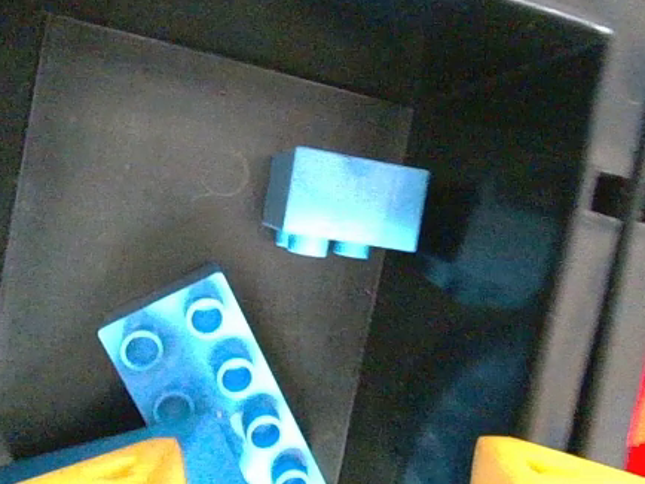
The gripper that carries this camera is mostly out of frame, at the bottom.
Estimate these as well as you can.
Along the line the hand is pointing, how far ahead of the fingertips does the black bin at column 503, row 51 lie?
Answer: Along the tool axis, the black bin at column 503, row 51 sits beyond the tool tip by 0.050 m.
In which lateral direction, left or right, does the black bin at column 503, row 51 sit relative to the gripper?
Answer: Relative to the end effector, the black bin at column 503, row 51 falls on the right.
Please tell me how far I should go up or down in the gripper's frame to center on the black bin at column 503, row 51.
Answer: In gripper coordinates, the vertical correction needed to align with the black bin at column 503, row 51 is 0.058 m up.
